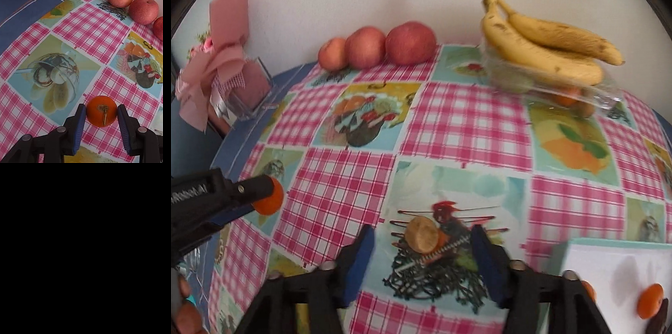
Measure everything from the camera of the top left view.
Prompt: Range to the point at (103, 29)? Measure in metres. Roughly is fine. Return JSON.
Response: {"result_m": 0.22}

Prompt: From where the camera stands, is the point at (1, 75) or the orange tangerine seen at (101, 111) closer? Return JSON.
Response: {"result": "orange tangerine seen at (101, 111)"}

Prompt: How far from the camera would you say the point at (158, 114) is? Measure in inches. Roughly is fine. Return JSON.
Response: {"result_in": 7}

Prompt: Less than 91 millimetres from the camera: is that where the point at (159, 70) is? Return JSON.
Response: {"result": false}

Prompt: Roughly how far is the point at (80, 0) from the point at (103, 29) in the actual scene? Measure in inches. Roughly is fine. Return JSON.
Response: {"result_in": 4}

